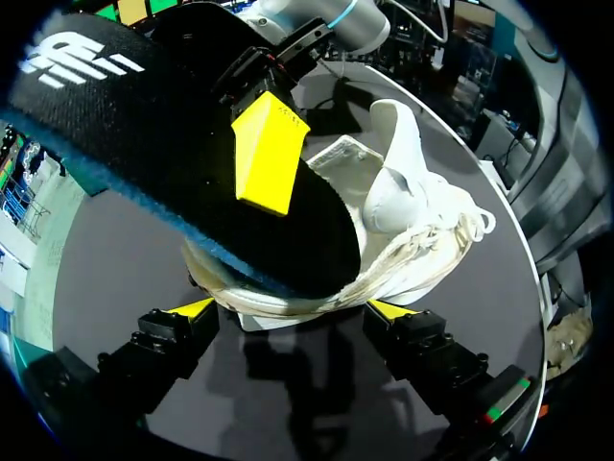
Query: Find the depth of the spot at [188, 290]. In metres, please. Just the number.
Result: 0.19
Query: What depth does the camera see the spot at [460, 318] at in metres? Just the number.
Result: 0.16
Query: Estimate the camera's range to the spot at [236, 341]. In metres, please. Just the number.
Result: 0.17
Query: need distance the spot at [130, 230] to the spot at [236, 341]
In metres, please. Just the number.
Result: 0.24
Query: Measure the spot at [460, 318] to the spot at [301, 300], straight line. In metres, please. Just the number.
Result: 0.19
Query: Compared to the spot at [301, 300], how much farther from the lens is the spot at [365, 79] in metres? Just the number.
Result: 0.41
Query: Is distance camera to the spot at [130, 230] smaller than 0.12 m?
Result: no
